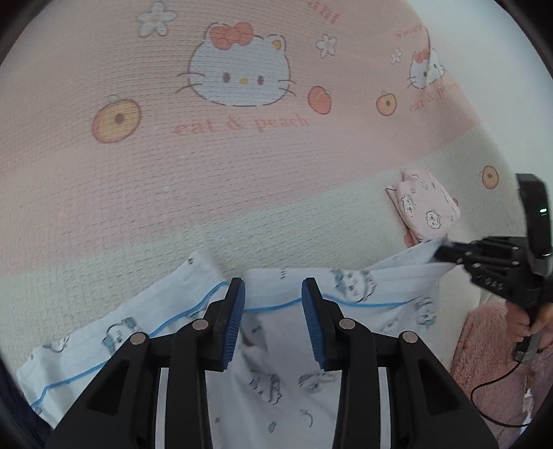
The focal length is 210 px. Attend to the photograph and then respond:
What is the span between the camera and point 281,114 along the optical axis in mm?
305

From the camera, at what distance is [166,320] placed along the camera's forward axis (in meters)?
0.139

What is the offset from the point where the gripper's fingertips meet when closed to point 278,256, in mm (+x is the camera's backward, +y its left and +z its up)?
(-69, -6, 9)

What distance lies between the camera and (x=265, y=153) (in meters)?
0.258

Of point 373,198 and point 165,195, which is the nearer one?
point 165,195

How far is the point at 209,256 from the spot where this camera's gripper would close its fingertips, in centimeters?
7.1

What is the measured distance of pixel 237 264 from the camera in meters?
0.183

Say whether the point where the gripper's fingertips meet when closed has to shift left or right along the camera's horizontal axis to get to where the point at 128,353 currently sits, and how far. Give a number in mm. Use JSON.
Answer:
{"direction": "left", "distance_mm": 50}

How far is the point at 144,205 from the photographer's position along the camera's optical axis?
174 mm

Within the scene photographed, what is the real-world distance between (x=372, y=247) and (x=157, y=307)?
24.7 centimetres

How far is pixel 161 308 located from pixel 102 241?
8.2 cm

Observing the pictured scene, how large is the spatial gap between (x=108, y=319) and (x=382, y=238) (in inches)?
12.81

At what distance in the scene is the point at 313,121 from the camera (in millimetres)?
337

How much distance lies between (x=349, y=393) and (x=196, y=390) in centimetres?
4.2

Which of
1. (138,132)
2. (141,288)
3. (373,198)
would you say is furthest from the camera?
(373,198)

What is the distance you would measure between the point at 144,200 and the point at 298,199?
0.546 ft

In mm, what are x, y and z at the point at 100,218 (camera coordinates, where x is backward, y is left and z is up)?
(-151, 160, 11)

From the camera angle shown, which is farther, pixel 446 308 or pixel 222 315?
pixel 446 308

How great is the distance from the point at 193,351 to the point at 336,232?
210mm

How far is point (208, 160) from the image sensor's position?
223 mm

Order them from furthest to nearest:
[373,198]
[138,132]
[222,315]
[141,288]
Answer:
[373,198], [138,132], [141,288], [222,315]

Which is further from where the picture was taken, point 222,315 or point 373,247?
point 373,247

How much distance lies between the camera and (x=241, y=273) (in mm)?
180

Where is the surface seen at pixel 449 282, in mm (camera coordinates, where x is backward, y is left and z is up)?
(-294, -339, -102)

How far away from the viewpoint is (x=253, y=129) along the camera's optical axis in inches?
10.65

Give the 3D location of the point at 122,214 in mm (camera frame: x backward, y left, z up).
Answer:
(-162, 139, 14)

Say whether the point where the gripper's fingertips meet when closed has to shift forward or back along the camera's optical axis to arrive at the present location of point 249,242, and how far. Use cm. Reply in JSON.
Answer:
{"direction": "forward", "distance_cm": 6.6}
